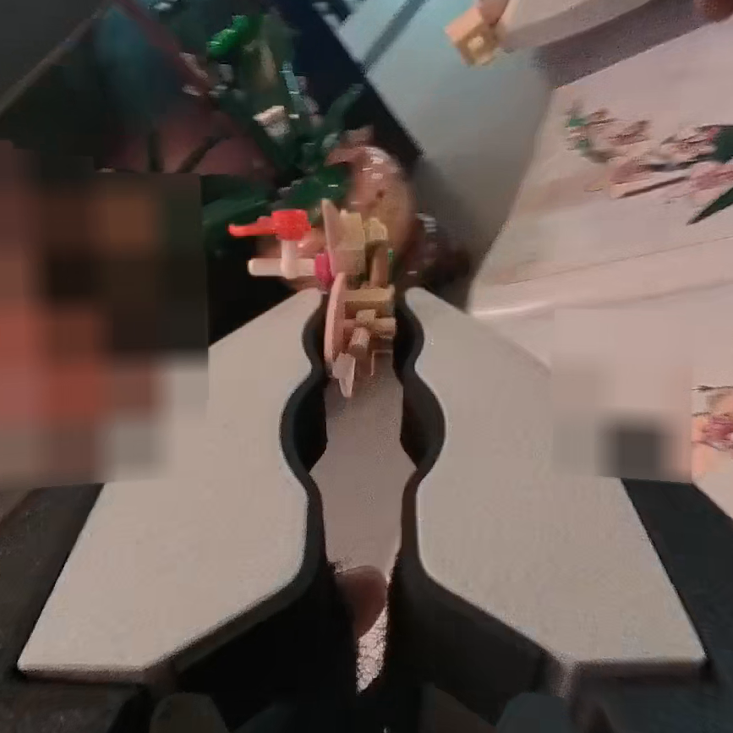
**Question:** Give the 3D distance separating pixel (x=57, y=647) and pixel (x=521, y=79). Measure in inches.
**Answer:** Approximately 18.0 in.

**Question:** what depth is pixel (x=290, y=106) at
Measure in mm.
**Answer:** That's 325 mm.

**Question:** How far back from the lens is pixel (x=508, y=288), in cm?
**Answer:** Depth: 29.8 cm.

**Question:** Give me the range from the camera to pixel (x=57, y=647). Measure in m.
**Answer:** The camera is 0.066 m from pixel (x=57, y=647).

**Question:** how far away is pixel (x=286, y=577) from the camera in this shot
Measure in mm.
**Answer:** Looks like 72 mm.

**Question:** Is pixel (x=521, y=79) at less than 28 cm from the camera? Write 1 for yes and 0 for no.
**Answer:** 0

